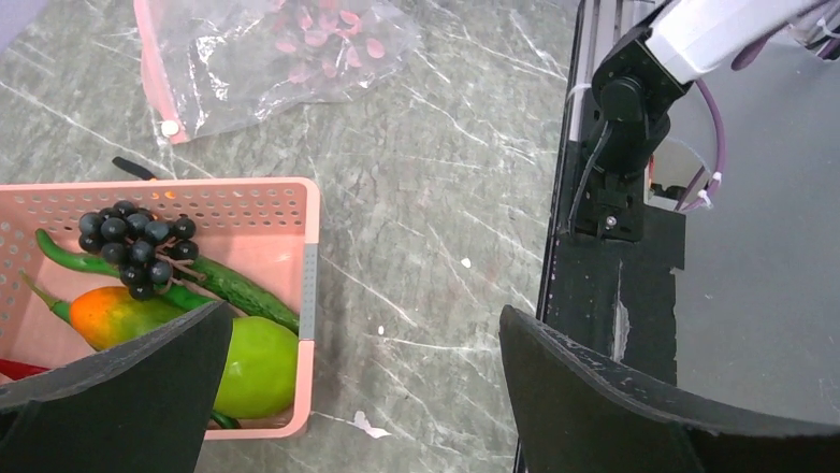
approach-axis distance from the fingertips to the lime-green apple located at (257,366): 2.7 in
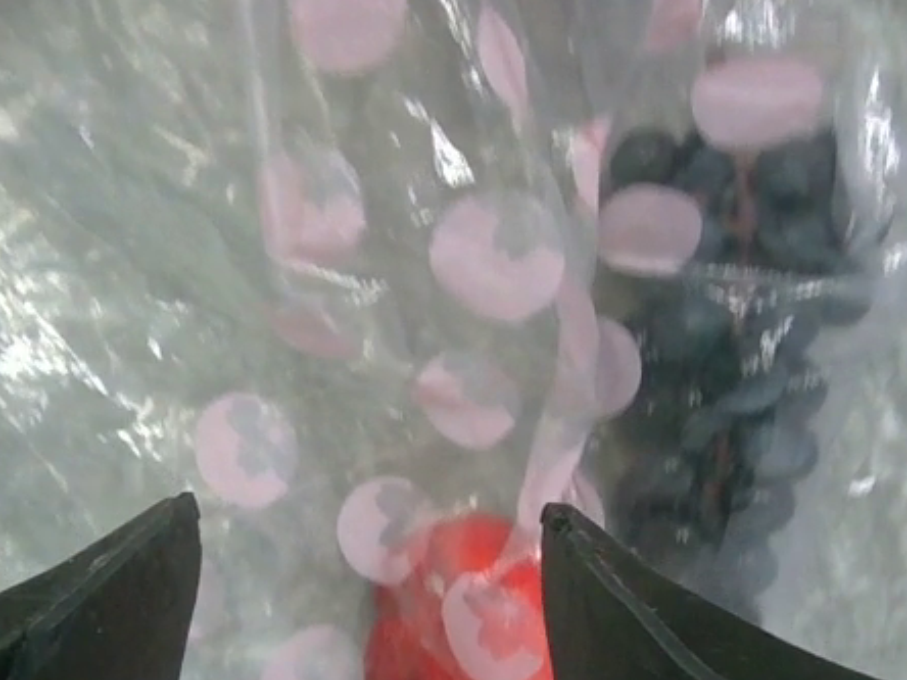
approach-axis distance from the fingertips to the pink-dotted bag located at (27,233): 4.0 in
